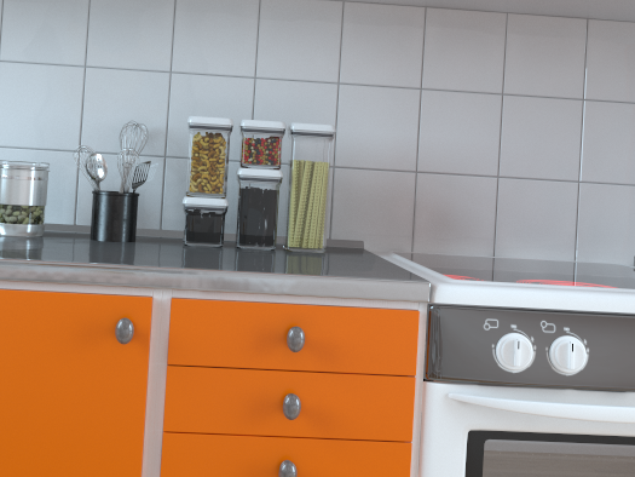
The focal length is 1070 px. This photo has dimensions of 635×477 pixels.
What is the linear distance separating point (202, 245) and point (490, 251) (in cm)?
68

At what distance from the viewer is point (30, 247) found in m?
1.89

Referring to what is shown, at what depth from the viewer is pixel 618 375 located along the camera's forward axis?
1.77m

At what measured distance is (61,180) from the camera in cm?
232

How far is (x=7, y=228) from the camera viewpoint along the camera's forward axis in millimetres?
2102

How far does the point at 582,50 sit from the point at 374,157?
54 cm

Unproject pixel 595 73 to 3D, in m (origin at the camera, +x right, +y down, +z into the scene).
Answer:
(0.63, -0.38, 2.44)

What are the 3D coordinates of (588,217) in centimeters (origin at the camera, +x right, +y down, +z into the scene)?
(61, -5, 246)

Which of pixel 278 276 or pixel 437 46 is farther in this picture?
pixel 437 46

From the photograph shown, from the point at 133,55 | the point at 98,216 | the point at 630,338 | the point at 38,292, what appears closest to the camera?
the point at 38,292

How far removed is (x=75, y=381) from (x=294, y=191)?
667mm

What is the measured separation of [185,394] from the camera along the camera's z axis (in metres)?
1.71

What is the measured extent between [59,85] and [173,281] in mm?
804

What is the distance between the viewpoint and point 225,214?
7.10 ft

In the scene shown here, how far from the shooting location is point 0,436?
5.50 feet

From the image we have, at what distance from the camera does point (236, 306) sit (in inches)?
67.2

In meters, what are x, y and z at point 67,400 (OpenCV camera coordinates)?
(-0.39, 0.25, 1.69)

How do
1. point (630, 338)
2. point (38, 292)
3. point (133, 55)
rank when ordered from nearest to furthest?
point (38, 292)
point (630, 338)
point (133, 55)

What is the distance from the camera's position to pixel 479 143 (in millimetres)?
2420

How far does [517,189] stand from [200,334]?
3.30 ft

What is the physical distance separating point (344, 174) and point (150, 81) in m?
0.48

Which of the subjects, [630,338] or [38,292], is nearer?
[38,292]

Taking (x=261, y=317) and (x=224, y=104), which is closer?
(x=261, y=317)
